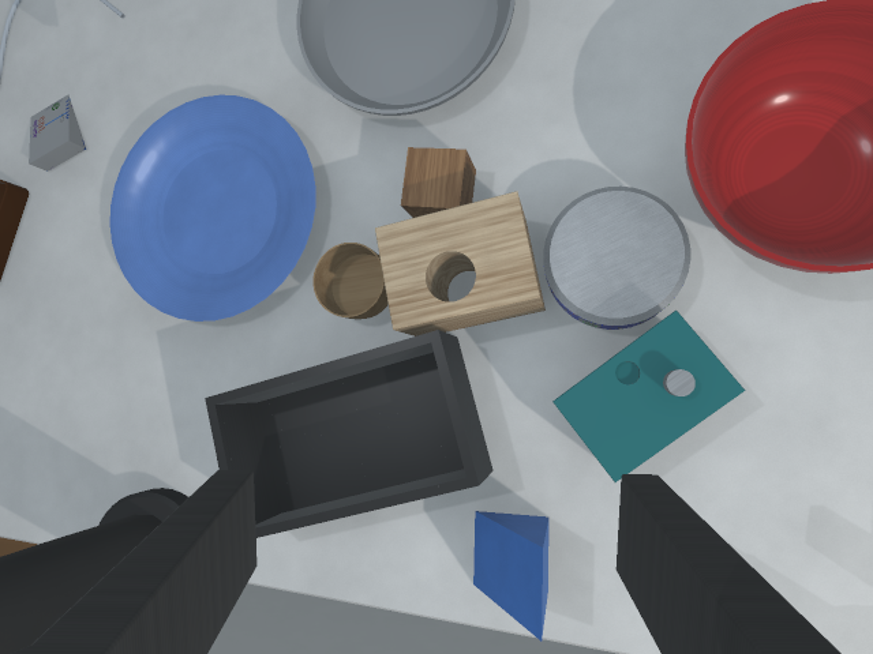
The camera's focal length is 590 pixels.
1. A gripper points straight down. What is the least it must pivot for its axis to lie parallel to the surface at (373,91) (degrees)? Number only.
89
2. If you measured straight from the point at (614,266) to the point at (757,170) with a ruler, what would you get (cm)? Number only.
11
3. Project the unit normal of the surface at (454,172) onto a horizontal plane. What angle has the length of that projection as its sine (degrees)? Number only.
1
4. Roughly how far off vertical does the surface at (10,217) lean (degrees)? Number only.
0
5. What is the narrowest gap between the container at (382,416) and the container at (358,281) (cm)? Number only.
3
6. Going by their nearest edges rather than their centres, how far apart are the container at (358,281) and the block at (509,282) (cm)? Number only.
1
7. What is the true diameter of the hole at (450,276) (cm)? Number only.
3
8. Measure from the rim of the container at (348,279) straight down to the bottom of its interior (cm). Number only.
3
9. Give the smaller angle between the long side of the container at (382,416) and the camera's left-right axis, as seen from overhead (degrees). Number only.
15
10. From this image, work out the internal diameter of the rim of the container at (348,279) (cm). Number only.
5
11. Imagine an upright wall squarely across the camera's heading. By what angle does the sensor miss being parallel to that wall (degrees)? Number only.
76
